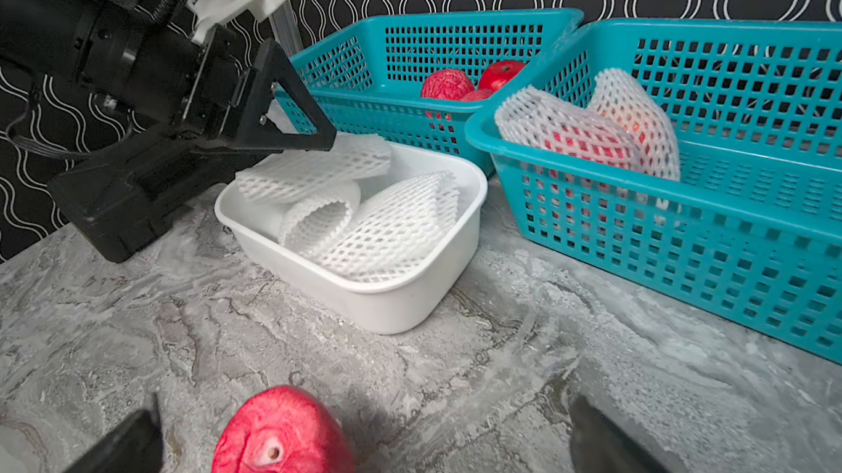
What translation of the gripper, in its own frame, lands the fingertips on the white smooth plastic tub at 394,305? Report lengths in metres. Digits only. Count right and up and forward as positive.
+0.015, -0.101, +0.162

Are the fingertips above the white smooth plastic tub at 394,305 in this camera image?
No

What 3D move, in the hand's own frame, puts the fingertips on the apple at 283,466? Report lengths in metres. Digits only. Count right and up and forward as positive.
-0.043, -0.108, +0.061

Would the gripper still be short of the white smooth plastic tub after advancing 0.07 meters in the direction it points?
Yes

